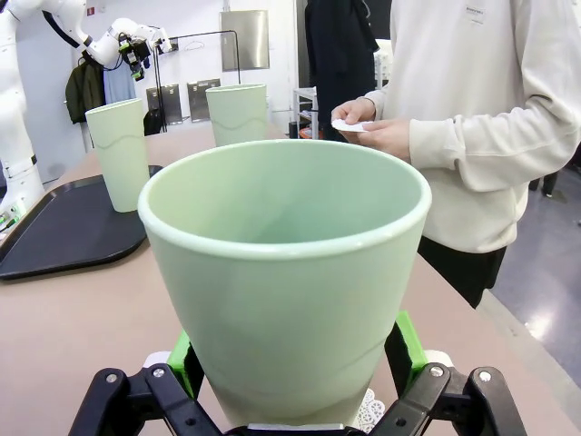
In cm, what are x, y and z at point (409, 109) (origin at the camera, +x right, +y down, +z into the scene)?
(20.6, -20.4, 52.4)

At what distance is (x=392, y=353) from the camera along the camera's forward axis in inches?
4.56

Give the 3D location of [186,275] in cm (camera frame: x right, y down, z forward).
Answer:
(-2.3, 1.1, 6.9)

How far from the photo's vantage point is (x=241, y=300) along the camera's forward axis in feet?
0.22

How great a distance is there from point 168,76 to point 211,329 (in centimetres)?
424.0

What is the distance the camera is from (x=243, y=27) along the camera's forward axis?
355.6 centimetres

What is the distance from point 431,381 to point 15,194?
1018mm

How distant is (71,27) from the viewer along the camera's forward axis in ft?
2.35

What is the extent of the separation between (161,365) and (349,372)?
59 millimetres

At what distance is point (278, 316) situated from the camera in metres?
0.07

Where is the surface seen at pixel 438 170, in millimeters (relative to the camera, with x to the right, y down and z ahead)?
(234, -90, 482)

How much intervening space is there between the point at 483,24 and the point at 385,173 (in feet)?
1.54

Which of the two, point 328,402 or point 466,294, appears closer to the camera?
point 328,402

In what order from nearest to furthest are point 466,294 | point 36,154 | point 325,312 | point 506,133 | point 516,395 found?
point 325,312 → point 516,395 → point 506,133 → point 466,294 → point 36,154

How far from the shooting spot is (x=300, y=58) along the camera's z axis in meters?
3.97

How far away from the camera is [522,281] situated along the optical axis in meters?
1.62

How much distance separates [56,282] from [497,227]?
0.63m

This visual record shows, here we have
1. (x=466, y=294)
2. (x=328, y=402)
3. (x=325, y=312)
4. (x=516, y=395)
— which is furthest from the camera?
(x=466, y=294)

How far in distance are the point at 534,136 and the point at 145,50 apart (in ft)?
3.23

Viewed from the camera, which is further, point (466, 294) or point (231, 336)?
point (466, 294)

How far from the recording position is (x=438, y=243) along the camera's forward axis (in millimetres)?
537

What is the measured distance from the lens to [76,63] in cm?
311.7

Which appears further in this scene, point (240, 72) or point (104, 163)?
point (240, 72)
